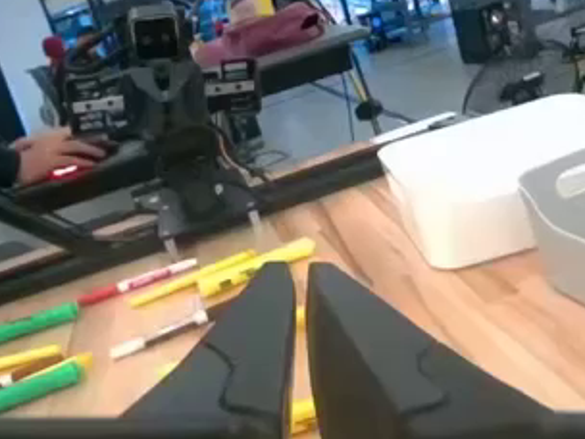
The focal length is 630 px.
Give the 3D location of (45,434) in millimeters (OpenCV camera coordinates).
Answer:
(-14, 12, 34)

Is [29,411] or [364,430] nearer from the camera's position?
[364,430]

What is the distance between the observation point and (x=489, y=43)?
15.045 feet

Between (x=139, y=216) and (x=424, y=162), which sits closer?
(x=424, y=162)

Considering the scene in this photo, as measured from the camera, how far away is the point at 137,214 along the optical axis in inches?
35.90

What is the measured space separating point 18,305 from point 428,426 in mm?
749

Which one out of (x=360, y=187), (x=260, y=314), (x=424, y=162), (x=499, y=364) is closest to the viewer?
(x=260, y=314)

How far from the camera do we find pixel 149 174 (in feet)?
3.453

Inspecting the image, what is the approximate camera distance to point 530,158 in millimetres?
629

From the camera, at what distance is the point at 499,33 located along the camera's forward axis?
452.9cm

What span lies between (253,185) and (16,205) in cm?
31.5

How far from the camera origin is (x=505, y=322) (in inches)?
17.40

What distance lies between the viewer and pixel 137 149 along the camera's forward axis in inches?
40.86

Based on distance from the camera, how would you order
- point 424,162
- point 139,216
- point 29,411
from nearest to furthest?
point 29,411
point 424,162
point 139,216

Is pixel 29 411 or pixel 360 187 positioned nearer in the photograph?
pixel 29 411

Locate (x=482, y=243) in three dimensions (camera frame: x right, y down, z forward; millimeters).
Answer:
(150, 18, 513)

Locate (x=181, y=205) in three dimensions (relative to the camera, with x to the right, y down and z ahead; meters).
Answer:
(-0.139, -0.019, 0.769)

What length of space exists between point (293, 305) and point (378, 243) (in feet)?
1.746

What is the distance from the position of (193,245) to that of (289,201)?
0.132m

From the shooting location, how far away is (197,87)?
0.566 metres

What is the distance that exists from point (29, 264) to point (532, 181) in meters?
0.621

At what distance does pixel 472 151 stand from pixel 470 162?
0.46 inches

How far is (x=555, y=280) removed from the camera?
0.435m
